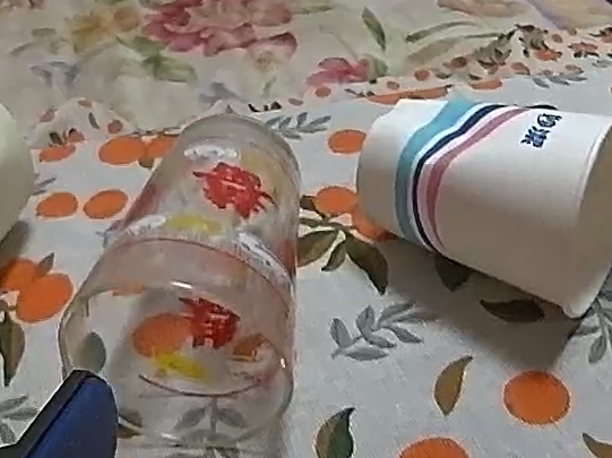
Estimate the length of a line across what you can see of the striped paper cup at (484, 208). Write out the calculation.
Physical size: about 5.9 cm
Endpoints: (459, 264), (532, 107)
Apparent size = sqrt((532 - 459)^2 + (264 - 107)^2) = 173 px
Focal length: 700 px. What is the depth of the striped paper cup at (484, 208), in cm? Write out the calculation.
Depth = focal length * physical size / apparent size = 700 * 5.9 / 173 = 23.9 cm
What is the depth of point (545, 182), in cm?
20.9
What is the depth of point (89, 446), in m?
0.100
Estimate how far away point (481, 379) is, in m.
0.218
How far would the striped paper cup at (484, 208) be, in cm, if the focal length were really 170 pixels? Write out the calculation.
Depth = focal length * physical size / apparent size = 170 * 5.9 / 173 = 5.8 cm
